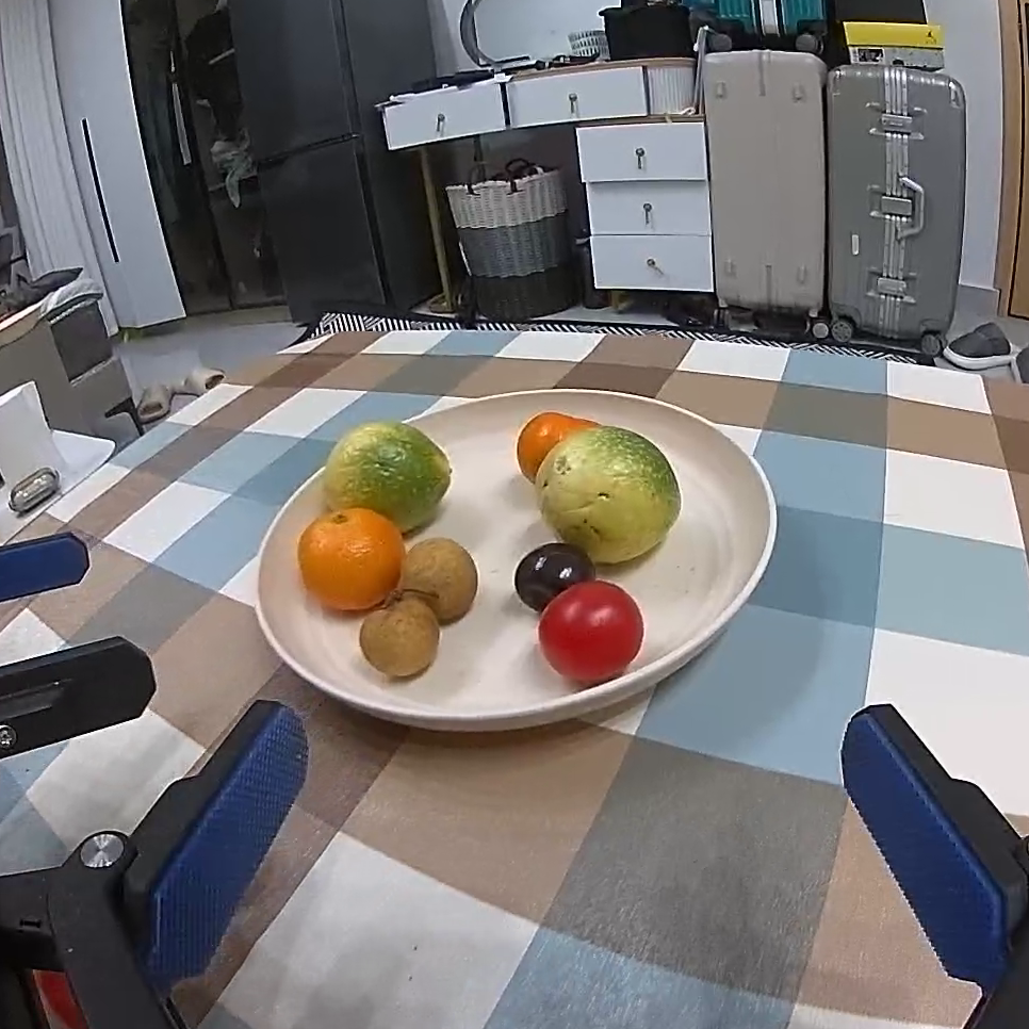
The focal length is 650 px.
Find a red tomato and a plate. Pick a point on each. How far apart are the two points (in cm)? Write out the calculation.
Red tomato: pixel (594, 629), depth ≈ 18.7 cm
Plate: pixel (488, 681), depth ≈ 20.6 cm
Offset across the image ≈ 3.9 cm
Depth offset = 20.6 − 18.7 = 1.9 cm
Straight-line distance = √(offset across the image² + depth offset²) = √(3.9² + 1.9²) = 4.3 cm
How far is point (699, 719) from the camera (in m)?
0.189
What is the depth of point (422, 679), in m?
0.208
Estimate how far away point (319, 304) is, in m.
2.094
